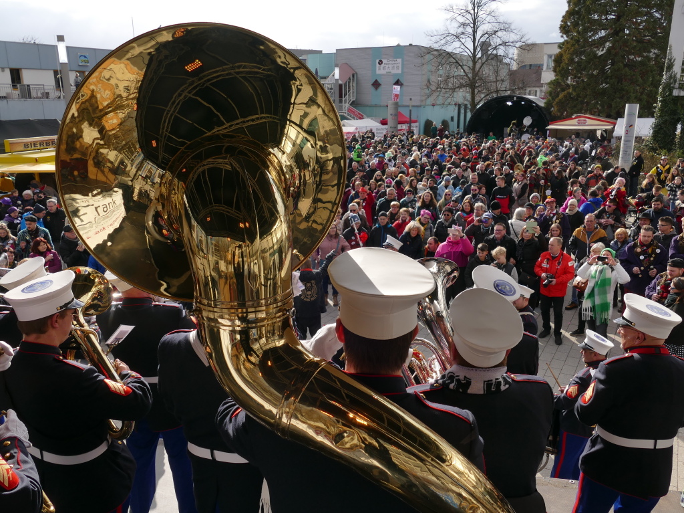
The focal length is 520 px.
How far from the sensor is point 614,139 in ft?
87.9

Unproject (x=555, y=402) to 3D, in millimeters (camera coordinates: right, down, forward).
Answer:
(1361, 933, 3283)

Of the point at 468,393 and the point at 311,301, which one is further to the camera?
the point at 311,301

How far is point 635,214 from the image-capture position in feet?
36.9

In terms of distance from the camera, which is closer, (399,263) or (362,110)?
(399,263)

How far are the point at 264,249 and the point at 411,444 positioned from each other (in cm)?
58

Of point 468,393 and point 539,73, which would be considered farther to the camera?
point 539,73

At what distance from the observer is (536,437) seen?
2020 mm

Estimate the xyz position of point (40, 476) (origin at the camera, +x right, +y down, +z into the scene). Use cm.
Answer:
(-143, 104, 243)

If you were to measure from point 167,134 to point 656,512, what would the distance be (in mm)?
3721

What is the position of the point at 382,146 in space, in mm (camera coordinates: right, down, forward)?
(1742, -4723, 22203)

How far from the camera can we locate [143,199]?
5.39ft

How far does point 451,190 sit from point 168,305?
7.81 metres

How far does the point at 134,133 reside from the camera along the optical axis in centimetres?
161

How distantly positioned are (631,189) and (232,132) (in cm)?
1616

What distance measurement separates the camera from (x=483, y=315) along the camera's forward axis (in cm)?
210

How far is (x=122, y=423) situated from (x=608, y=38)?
35.3 meters

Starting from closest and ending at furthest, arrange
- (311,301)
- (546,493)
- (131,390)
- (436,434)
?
(436,434) < (131,390) < (546,493) < (311,301)

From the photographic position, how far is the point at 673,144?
68.2 feet

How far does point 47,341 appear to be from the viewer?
237 cm

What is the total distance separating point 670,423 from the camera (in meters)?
2.82

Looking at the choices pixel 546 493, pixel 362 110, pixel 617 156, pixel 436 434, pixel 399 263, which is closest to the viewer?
pixel 436 434

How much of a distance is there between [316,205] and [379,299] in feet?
1.67
